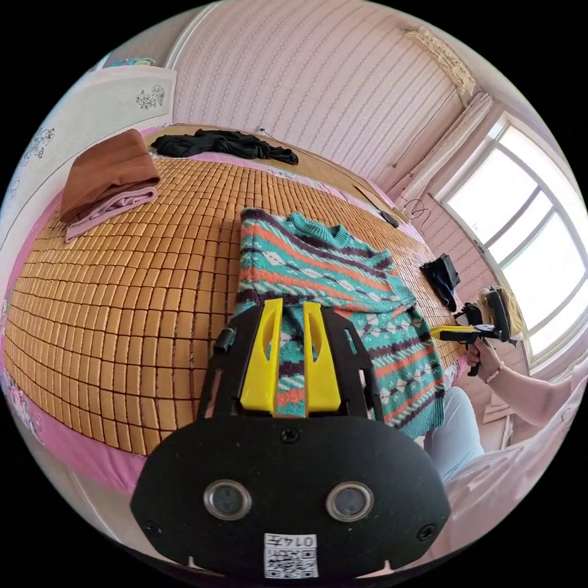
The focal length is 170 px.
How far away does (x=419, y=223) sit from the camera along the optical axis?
156.6cm

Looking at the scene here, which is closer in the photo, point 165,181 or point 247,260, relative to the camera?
point 247,260

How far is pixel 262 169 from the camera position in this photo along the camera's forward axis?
58.9 cm

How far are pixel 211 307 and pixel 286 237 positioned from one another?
8.04 inches

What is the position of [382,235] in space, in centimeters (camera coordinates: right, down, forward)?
(39.5, -29.8, 70.1)

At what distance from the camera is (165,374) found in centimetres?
16.3

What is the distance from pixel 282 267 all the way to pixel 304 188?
52.5cm

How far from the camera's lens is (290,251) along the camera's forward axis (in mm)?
331

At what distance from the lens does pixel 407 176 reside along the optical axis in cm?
145.4

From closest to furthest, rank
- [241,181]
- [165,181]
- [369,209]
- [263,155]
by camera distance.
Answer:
[165,181]
[241,181]
[263,155]
[369,209]

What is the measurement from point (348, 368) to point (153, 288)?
279 mm

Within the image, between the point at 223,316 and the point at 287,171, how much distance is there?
778 mm

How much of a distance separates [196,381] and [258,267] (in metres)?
0.18

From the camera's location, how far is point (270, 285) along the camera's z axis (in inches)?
10.22

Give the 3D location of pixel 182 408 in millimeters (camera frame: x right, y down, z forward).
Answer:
(-136, 128, 153)

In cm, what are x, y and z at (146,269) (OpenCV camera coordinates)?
(-24.4, -5.0, 21.3)

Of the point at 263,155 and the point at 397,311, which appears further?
the point at 263,155

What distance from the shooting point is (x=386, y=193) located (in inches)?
65.47

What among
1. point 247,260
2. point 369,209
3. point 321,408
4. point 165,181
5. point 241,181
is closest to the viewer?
point 321,408

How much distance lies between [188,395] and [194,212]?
14.19 inches

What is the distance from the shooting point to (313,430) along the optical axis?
0.154 feet

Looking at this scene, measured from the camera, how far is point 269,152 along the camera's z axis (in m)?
0.70

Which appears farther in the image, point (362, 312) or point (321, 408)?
point (362, 312)
